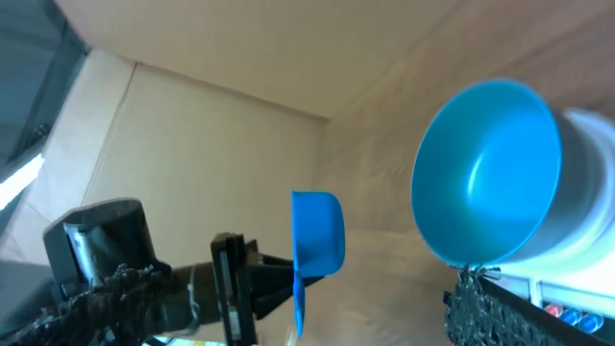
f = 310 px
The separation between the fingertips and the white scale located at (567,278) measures 28.2 centimeters.
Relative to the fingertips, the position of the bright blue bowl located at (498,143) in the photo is higher.
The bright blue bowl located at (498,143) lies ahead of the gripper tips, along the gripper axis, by 24.1 centimeters.
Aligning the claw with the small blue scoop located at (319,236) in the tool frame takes 1.2 centimeters to the right and 10.1 centimeters down.
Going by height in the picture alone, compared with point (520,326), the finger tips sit higher.
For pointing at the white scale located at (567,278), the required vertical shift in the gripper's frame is down.
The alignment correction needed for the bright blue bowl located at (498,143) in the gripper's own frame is 20.4 centimeters to the right and 3.9 centimeters down.
